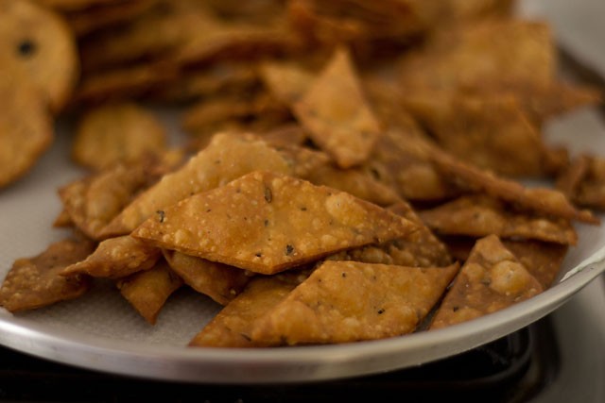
The round fried snack near x=116, y=135 is at a depth of 40 cm.
distance from pixel x=214, y=69 to the round fried snack near x=116, y=135 is roughly 5 cm
The camera is separated from the crispy fried cracker near x=268, y=222 by 30 cm.
From the viewpoint of this photo, pixel x=216, y=84 is 41 cm away.
Depth comparison of pixel x=3, y=25 and pixel x=71, y=194: the farther is pixel x=3, y=25.
